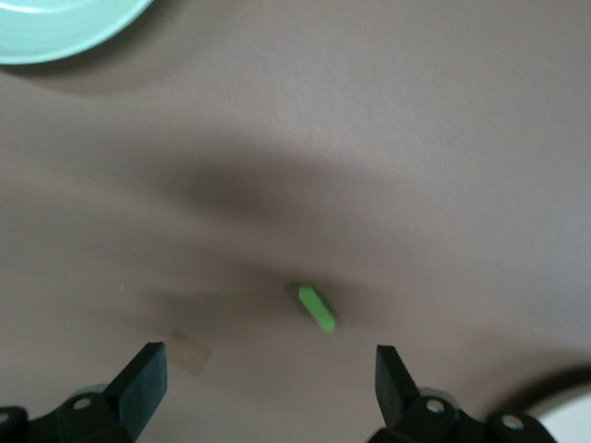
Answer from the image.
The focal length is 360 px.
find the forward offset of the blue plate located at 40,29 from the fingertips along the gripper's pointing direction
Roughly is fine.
Approximately 0.04 metres.
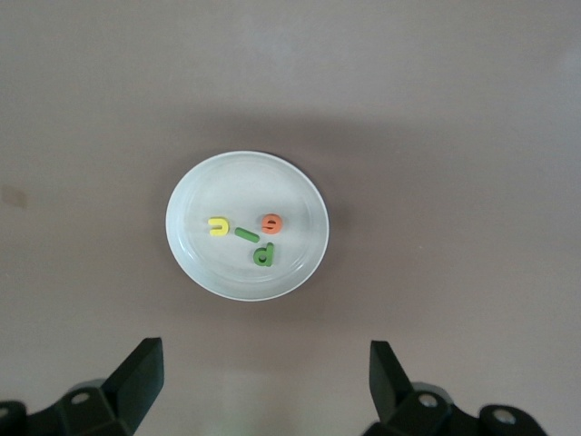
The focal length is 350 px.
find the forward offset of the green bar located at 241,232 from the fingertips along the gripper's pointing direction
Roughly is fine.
Approximately 0.29 metres.
